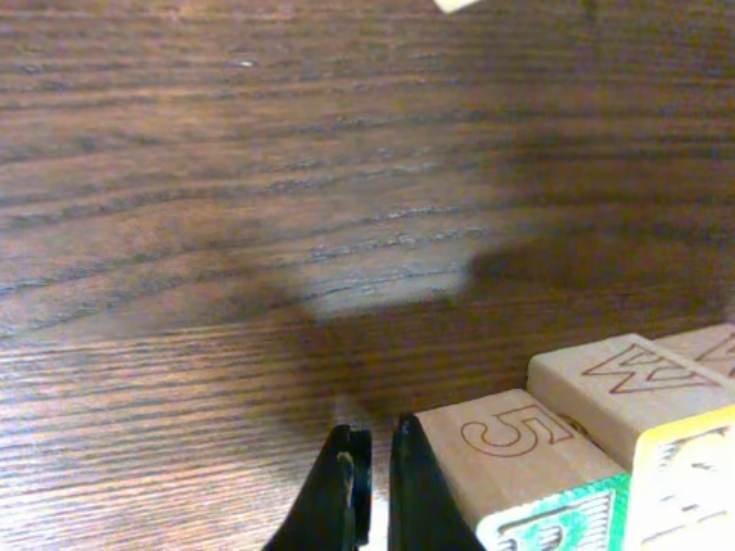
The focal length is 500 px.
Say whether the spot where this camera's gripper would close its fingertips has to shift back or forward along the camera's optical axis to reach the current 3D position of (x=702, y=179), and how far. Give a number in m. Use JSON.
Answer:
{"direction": "forward", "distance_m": 0.018}

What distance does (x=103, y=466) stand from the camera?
87 millimetres

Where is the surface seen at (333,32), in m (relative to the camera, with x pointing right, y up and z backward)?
(-0.006, 0.039, -0.080)

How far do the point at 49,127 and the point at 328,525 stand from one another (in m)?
0.068

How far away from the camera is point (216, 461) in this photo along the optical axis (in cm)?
9.4

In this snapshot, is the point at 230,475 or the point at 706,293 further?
the point at 706,293

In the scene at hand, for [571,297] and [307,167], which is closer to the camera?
[307,167]

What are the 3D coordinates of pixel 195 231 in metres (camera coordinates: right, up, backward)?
(-0.028, 0.007, -0.081)

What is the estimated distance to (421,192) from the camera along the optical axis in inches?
3.63

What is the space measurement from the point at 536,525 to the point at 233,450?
0.181 ft

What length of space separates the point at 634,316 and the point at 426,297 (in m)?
0.056

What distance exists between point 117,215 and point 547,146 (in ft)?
0.259

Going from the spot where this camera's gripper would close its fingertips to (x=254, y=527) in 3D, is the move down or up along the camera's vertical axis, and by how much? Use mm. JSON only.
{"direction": "down", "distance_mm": 17}

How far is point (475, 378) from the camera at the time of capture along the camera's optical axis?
0.354ft

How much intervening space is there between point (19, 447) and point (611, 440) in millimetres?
102

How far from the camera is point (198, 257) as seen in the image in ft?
0.271

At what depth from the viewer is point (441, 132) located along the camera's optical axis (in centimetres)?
9.0

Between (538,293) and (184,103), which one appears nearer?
(184,103)

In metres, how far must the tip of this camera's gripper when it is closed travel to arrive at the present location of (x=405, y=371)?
0.018

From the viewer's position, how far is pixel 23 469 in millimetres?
83

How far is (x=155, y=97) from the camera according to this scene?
0.244 feet

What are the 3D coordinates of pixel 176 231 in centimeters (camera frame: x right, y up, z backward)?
(-3.1, 0.7, -8.0)

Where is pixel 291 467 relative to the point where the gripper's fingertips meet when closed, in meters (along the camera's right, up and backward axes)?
(-0.013, -0.005, -0.004)

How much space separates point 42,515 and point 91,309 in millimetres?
39

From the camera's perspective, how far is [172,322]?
0.084m
